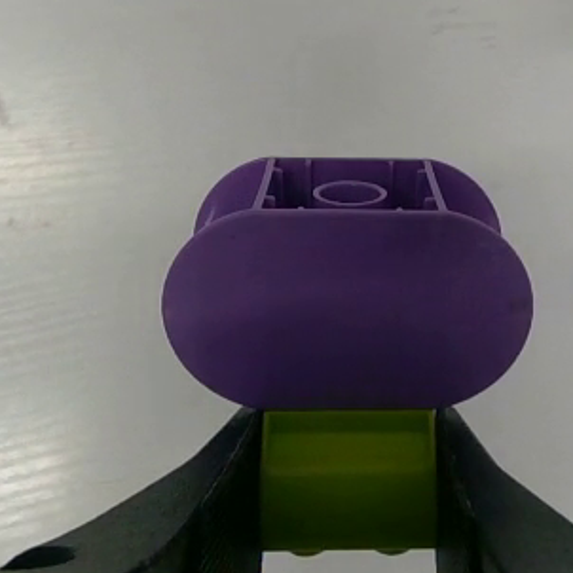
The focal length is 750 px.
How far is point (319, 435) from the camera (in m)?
0.14
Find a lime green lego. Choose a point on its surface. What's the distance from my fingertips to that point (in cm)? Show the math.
Where the fingertips would meet: at (355, 417), depth ≈ 14.9 cm
Lime green lego: at (346, 475), depth ≈ 13.2 cm
Forward = object depth - fingertip depth = 13.2 - 14.9 = -1.7 cm
Right of the fingertips ≈ -0.1 cm
Down from the fingertips ≈ 0.8 cm
Distance = √(forward² + right² + down²) = √((-1.7)² + (-0.1)² + 0.8²) = 1.9 cm
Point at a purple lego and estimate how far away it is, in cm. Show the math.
Position in the image: (334, 285)
Edges: (166, 283), (528, 283)
Size in pixels = 528 - 166 = 362 px
Actual size ≈ 6.2 cm
Distance = focal length × actual size / size in pixels = 750 × 6.2 / 362 = 12.8 cm
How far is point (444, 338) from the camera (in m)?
0.13
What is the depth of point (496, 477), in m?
0.10
